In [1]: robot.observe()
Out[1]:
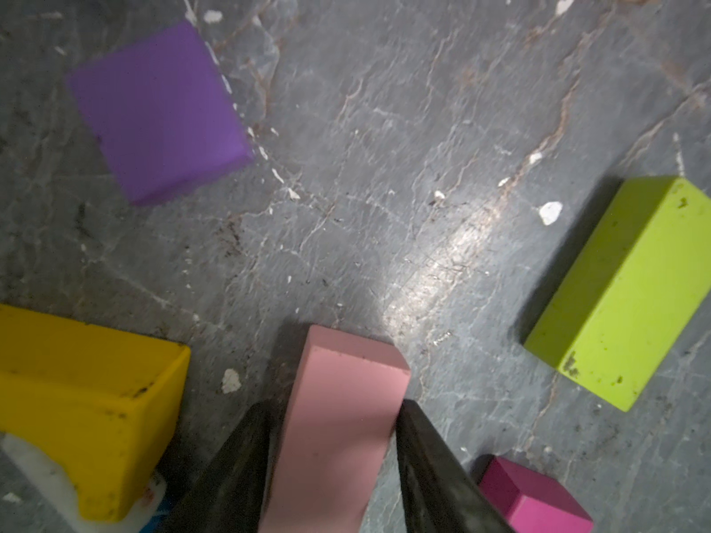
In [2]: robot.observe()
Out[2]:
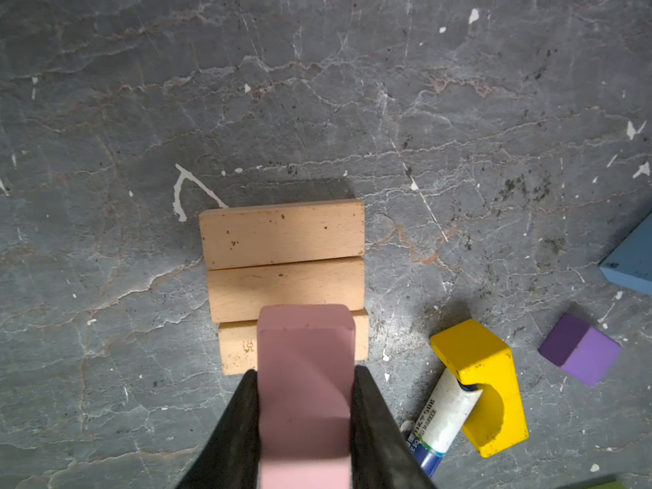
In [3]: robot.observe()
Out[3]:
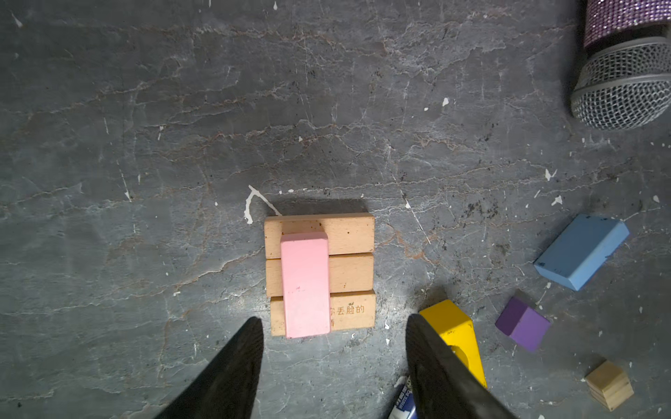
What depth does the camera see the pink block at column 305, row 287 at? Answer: approximately 14.7 cm
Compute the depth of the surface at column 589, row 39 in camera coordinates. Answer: approximately 17.2 cm
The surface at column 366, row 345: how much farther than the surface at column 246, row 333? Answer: approximately 11.2 cm
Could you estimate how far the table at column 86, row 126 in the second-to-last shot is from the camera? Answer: approximately 11.1 cm
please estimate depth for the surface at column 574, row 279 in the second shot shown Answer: approximately 18.0 cm
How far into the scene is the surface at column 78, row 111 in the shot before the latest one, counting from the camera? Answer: approximately 10.9 cm
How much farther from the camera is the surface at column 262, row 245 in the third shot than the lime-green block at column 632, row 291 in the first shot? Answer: 7.7 cm
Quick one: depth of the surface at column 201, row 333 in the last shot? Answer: approximately 16.9 cm
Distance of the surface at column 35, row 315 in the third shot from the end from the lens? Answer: approximately 7.6 cm
